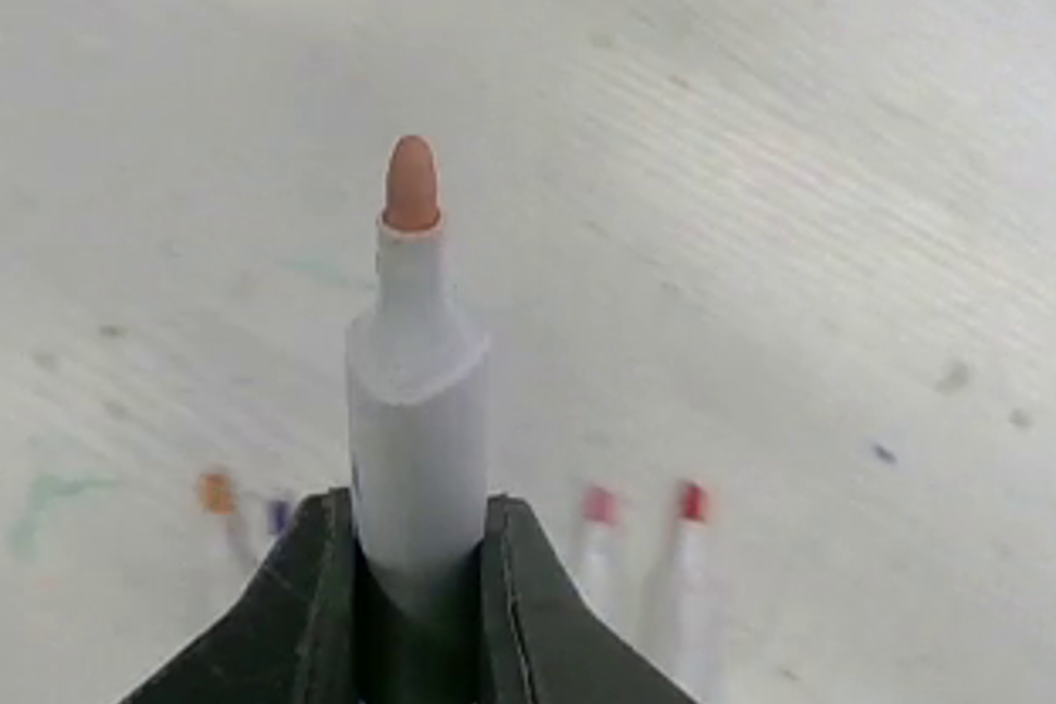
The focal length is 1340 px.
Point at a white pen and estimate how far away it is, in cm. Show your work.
Location: (414, 350)
Edges: (360, 543), (478, 543)
Size in the image = 478 - 360 = 118 px
Real size ≈ 1.1 cm
Distance from the camera = focal length * real size / size in the image = 1340 * 1.1 / 118 = 12.5 cm
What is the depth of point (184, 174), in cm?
27.5
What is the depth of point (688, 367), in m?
0.268
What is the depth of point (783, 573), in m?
0.269
